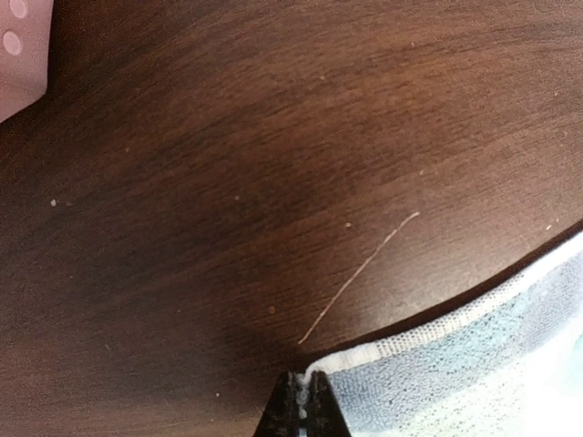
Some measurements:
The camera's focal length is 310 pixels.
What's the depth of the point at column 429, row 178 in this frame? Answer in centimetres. 8.6
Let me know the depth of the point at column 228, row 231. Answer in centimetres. 8.8
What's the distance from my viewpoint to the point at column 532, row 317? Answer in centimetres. 9.5
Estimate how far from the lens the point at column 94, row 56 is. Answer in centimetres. 7.9
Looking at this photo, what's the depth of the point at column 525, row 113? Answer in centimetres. 8.3
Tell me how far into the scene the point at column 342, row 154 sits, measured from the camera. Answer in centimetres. 8.5
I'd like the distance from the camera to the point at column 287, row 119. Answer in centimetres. 8.3
